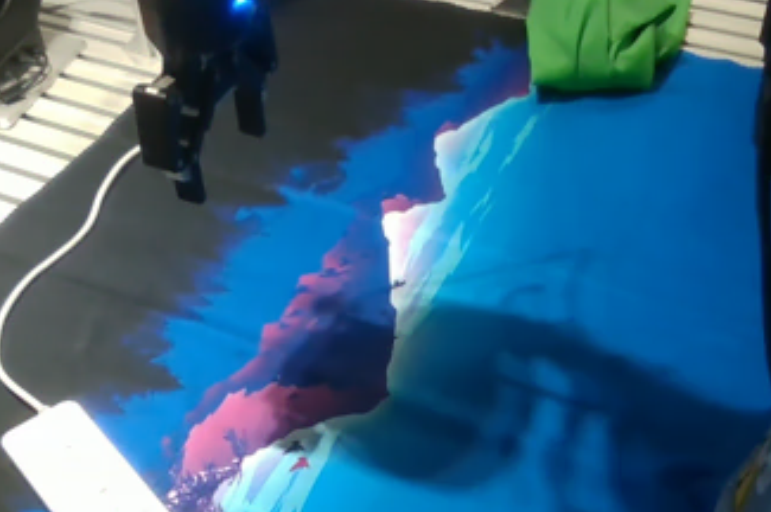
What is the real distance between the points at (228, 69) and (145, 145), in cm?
8.6
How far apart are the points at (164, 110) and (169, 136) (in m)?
0.02
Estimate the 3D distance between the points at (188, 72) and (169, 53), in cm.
1.7
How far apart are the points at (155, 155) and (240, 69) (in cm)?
9.0
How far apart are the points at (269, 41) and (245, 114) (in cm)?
6.2
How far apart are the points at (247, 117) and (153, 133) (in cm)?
12.8
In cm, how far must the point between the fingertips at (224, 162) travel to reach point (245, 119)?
4.4
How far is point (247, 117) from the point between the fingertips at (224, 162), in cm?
4.4
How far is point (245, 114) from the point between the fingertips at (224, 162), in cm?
4.5
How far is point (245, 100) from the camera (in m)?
0.84
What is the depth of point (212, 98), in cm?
76.0
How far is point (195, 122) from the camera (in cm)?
76.0
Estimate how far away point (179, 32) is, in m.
0.71
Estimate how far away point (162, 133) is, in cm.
73.6
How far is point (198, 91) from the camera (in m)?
0.75
